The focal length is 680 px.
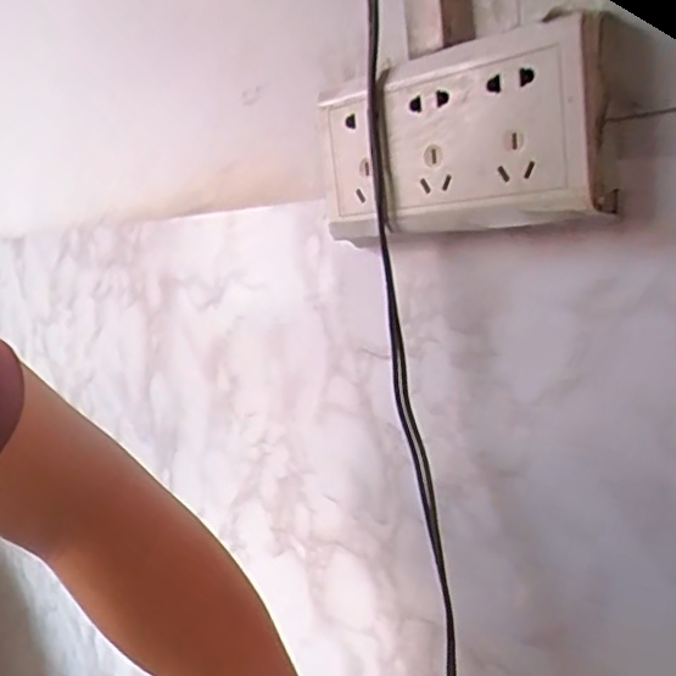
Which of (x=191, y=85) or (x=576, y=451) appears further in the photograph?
(x=191, y=85)

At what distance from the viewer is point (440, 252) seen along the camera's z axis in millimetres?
391

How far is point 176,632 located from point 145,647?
24 mm

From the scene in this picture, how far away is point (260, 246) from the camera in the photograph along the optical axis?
0.513 meters

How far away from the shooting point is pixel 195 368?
605 millimetres

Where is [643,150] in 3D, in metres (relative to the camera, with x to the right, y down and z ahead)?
(0.141, -0.087, 0.315)

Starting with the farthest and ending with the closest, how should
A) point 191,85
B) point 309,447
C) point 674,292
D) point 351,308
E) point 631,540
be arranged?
point 191,85
point 309,447
point 351,308
point 631,540
point 674,292

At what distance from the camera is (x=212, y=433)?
0.611m

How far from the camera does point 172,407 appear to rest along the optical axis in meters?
0.643

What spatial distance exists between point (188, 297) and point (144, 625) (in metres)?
0.296

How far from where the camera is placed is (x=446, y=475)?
16.75 inches

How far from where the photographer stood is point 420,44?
37.8 centimetres

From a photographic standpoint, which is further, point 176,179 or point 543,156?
point 176,179

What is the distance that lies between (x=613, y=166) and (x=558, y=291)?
6.8 cm

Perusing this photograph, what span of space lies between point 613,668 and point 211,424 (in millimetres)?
369

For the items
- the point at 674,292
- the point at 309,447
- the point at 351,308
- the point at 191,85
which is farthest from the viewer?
the point at 191,85

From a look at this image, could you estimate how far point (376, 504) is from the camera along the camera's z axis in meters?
0.470

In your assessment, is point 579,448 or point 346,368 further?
point 346,368

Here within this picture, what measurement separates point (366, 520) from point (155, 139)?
0.376 metres

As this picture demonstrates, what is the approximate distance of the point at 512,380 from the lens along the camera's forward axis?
37.4 cm

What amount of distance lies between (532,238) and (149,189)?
39.1cm

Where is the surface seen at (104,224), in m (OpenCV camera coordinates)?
(-0.231, -0.112, 0.675)

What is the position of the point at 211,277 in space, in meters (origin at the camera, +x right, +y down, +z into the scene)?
(-0.105, -0.051, 0.568)
